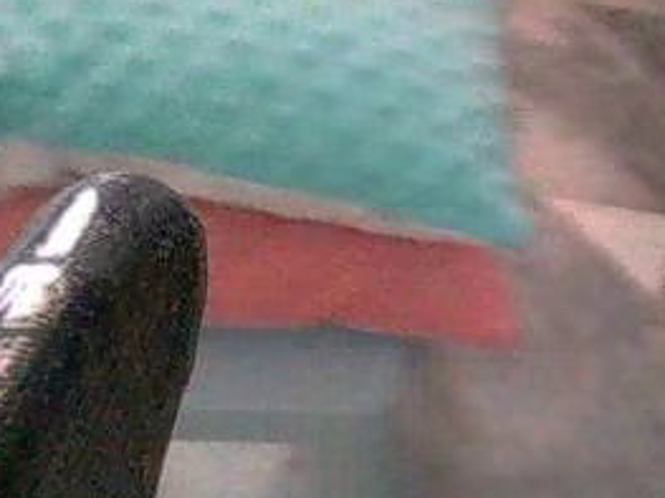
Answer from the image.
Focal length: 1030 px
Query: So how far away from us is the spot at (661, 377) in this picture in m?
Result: 0.914 m.
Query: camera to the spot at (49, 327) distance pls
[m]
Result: 0.074 m.
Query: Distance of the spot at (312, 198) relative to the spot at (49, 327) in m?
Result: 0.407 m.
